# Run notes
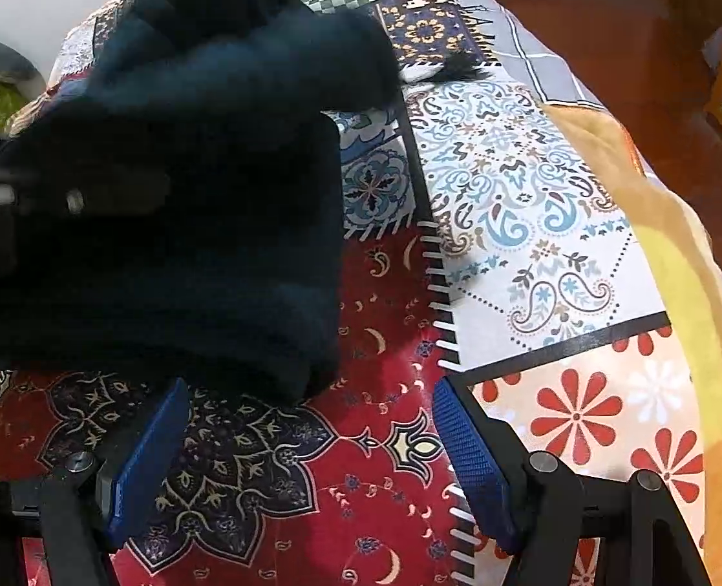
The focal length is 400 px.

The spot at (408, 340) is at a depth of 206 mm.
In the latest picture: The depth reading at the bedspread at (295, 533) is 126 mm.
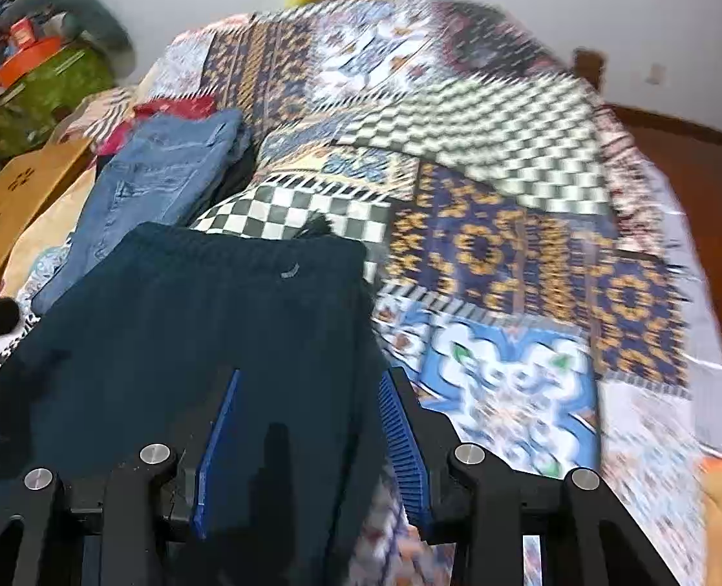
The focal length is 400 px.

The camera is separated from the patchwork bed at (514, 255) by 312 mm.
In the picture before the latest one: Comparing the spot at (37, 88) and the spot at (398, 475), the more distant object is the spot at (37, 88).
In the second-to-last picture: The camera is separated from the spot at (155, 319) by 125 mm.
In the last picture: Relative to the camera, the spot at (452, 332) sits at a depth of 279 mm.
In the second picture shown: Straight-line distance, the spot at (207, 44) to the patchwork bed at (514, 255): 619 mm.
